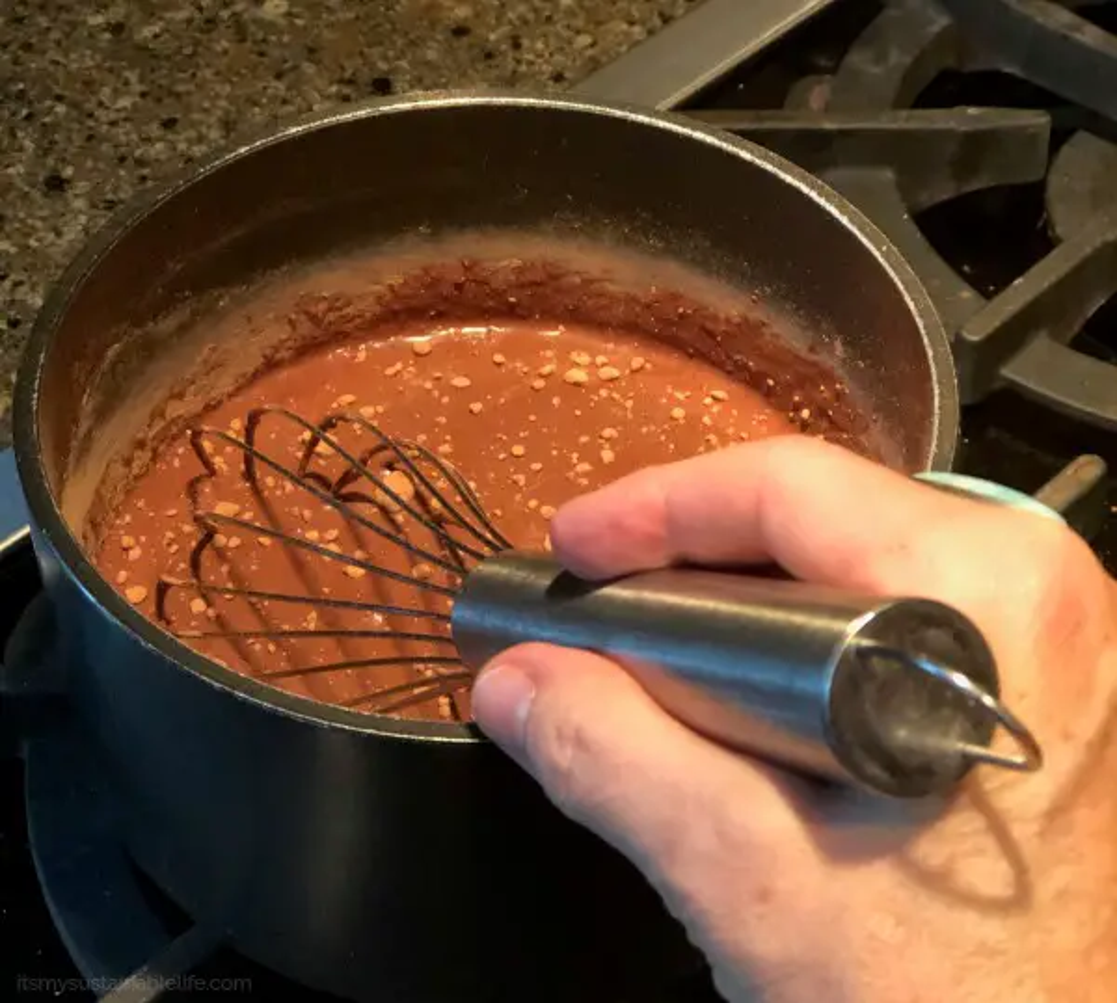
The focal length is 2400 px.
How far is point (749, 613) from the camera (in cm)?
51.4
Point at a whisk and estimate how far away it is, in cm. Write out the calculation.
Location: (648, 622)
Edge pixels: (194, 503), (1036, 741)
Span in the image = √((1036 - 194)² + (741 - 503)²) = 875 px
Physical span ≈ 19.0 cm
Distance from the camera = focal length · physical span / span in the image = 2400 · 19.0 / 875 = 52.1 cm
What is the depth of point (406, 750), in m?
0.58
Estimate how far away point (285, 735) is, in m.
0.59
